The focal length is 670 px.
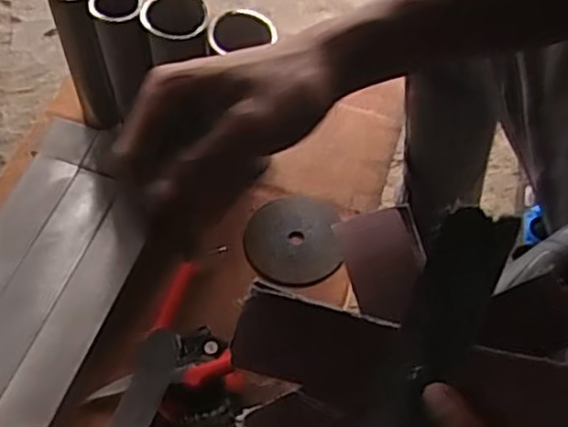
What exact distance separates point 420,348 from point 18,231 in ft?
1.447

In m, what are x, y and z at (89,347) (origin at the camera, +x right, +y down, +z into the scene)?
(-0.173, 0.120, 0.594)

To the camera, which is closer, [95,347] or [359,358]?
[359,358]

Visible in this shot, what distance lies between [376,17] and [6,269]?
0.438 m

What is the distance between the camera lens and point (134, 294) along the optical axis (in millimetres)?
619

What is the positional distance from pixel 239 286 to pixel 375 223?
9.98 inches

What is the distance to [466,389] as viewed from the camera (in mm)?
368

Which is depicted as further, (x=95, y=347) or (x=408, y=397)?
(x=95, y=347)

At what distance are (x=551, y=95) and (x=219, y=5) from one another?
3.113ft

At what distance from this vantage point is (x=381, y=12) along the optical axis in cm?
36.7

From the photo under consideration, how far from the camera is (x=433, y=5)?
0.374 metres

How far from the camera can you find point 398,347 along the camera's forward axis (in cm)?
37.6

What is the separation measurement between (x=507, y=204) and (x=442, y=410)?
791mm

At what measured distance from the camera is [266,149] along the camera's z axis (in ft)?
1.105

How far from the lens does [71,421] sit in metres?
0.580

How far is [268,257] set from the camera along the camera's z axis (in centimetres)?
66.8

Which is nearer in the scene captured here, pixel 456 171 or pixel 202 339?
pixel 202 339

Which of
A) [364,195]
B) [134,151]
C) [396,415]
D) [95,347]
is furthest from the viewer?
[364,195]

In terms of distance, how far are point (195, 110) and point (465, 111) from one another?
1.622 ft

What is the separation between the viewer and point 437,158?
0.775m

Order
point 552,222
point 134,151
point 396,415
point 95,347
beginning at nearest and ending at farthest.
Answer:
point 134,151 → point 396,415 → point 552,222 → point 95,347

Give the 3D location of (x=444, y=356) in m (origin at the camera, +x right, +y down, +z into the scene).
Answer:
(0.092, 0.082, 0.376)

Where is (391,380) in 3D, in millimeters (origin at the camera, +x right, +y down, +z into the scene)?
(60, 94, 371)
